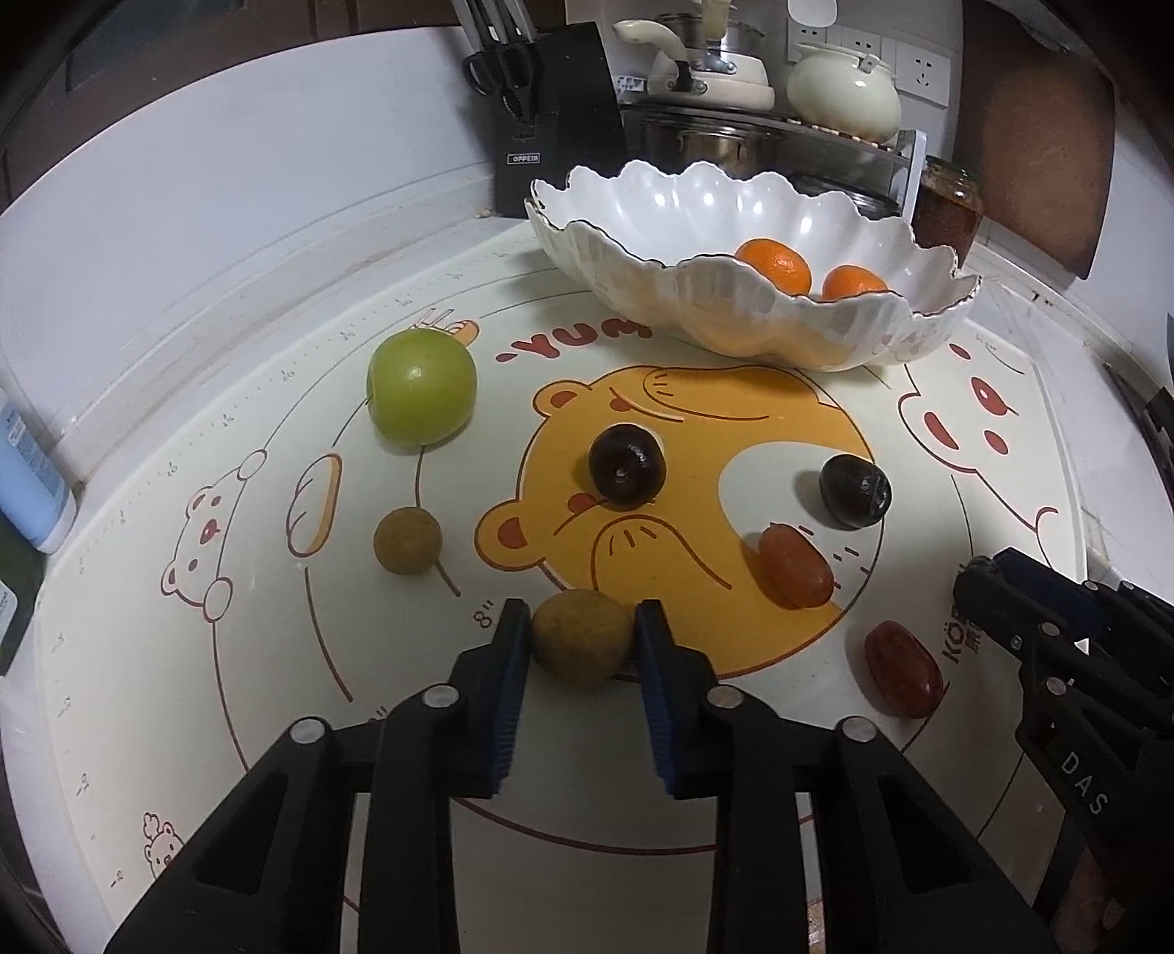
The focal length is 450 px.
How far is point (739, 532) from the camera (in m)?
0.151
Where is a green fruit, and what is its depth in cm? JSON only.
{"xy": [422, 376], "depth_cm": 15.6}
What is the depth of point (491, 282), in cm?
29.6
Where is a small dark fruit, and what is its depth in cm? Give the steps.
Position in the image: (625, 461)
Endpoints: (609, 427), (643, 503)
Apparent size = sqrt((643 - 609)**2 + (503 - 427)**2) = 83 px
Real size ~ 2.8 cm
Depth = focal length * real size / apparent size = 450 * 2.8 / 83 = 15.2 cm
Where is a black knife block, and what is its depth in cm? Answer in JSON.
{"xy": [577, 127], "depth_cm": 34.0}
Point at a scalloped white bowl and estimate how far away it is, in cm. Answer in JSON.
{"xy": [654, 240], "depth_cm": 30.4}
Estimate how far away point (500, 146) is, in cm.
36.4
